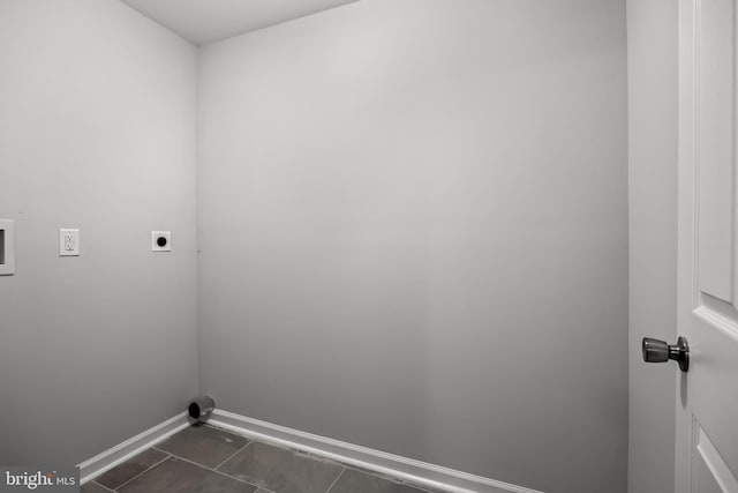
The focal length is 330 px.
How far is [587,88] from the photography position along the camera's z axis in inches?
52.2

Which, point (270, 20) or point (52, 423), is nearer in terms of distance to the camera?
point (52, 423)

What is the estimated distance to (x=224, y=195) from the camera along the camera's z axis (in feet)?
6.81

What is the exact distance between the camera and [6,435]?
137cm

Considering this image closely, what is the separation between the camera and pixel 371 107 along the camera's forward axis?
1.68 meters

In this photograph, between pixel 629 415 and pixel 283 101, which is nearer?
pixel 629 415

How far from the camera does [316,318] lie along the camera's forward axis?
183cm

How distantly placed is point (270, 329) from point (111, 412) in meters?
0.88

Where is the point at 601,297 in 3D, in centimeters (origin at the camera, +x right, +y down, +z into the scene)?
(94, 21, 132)

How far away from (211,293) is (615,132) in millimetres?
2293

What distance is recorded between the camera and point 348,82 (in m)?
1.73

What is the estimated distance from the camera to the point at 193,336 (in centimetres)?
215

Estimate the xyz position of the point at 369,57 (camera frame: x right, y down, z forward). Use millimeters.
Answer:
(3, -979, 1691)

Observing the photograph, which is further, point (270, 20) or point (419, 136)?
point (270, 20)

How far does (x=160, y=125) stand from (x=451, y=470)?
2462 millimetres

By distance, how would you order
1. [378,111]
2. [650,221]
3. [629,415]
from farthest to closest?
[378,111]
[629,415]
[650,221]

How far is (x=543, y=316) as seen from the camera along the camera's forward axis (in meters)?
1.41

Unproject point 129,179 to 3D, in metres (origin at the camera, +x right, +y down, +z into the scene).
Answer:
(-1.32, -0.37, 1.80)

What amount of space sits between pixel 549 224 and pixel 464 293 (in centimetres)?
47

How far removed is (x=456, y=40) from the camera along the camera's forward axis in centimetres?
153

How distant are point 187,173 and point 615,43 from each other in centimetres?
232

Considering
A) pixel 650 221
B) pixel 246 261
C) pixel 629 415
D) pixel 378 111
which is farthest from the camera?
pixel 246 261

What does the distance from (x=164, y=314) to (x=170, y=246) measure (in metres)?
0.41
